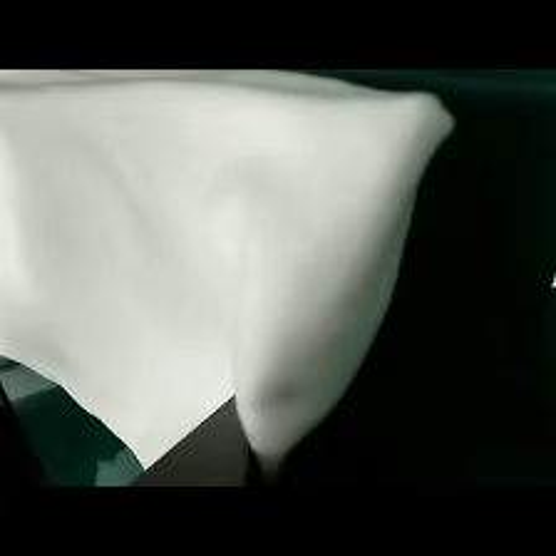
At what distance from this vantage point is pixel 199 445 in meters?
0.122

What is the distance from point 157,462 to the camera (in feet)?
0.372
